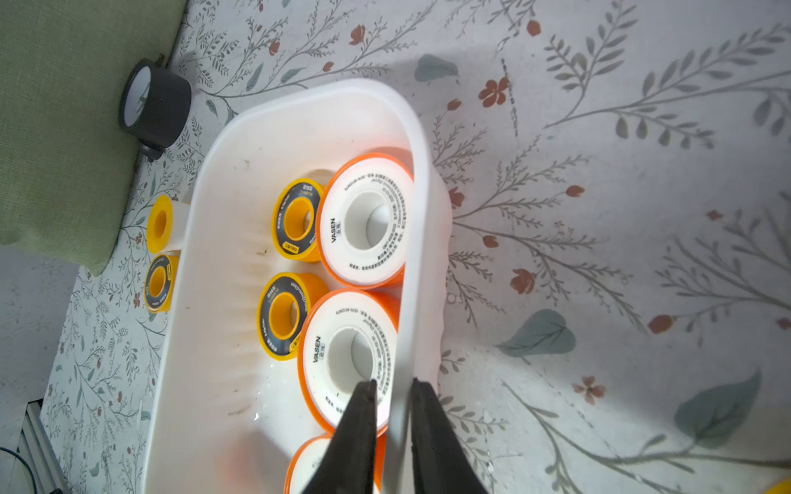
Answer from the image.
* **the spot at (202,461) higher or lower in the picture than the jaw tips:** Lower.
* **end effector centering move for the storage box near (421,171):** Right by 10 millimetres, then up by 64 millimetres.
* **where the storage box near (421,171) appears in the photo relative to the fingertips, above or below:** Above.
